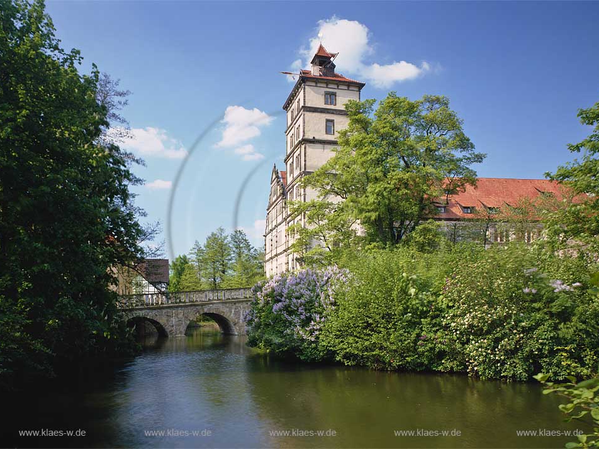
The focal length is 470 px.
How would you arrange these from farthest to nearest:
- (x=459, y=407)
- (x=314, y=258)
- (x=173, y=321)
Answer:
1. (x=173, y=321)
2. (x=314, y=258)
3. (x=459, y=407)

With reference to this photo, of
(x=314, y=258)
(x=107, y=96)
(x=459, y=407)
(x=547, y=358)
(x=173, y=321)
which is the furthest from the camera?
(x=173, y=321)

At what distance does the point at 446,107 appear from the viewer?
28705 millimetres

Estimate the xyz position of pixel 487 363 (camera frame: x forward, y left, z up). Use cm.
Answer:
(1725, -690, -510)

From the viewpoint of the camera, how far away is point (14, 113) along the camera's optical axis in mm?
12813

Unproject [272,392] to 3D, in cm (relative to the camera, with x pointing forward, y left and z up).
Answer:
(1580, 89, -563)

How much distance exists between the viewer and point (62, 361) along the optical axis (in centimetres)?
2014

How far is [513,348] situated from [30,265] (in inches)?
630

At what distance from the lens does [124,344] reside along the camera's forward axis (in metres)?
22.6

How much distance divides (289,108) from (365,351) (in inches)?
1255

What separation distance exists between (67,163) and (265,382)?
1029cm

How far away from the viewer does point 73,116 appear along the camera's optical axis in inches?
588

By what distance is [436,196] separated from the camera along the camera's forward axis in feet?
88.9

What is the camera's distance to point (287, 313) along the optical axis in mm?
23244

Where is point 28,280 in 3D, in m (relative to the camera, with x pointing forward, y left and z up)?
(13.68, 7.80, -1.62)

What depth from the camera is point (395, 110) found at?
28649 millimetres

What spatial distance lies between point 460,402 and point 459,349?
13.7ft

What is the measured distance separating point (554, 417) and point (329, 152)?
3061 cm

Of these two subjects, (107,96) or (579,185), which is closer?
(579,185)

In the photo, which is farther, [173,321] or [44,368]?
[173,321]

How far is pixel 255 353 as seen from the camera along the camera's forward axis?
28.0 metres

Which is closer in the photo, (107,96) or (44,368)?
(44,368)

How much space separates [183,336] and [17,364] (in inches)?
991
